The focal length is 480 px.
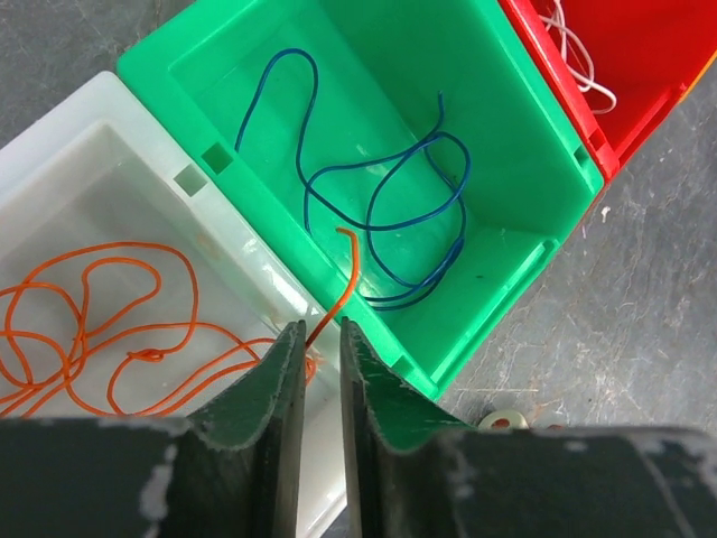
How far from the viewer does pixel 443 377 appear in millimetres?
212

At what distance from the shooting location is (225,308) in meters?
0.21

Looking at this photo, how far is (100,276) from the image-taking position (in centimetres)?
18.9

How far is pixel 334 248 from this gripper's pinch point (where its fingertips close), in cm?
8.7

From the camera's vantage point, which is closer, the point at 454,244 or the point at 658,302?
the point at 454,244

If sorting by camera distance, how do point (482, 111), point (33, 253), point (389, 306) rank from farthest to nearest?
point (389, 306) > point (482, 111) > point (33, 253)

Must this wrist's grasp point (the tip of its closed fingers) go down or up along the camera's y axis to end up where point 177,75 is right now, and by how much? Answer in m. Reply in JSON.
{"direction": "up", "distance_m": 0.077}

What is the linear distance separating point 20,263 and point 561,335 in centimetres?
29.1

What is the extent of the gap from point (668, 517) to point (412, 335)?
203mm

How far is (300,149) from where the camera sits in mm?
218

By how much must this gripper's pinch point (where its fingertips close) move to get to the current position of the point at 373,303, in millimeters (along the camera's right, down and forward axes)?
(19, -2, 95)

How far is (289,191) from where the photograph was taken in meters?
0.22

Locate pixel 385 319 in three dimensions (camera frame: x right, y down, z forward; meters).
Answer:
(0.013, 0.026, 0.247)

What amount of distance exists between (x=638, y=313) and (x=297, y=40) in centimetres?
28.2

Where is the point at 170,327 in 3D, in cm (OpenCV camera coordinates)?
(-8.0, 2.5, 20.1)

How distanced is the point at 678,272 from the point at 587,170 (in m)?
0.21

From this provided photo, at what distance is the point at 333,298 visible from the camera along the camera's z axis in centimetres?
15.0

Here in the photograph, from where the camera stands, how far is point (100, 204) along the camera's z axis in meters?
0.19

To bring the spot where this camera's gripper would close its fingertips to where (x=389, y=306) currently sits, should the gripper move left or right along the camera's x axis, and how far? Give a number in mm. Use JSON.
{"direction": "right", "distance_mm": 27}

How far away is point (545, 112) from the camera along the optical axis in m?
0.19

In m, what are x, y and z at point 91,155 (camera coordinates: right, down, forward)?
(-0.076, -0.033, 0.133)

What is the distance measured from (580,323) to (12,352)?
307 millimetres

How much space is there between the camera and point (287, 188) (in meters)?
0.22

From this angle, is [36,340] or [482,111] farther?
[482,111]

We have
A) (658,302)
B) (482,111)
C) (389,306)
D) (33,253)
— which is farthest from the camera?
(658,302)

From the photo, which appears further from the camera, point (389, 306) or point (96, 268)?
point (389, 306)

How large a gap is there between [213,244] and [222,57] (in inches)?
2.70
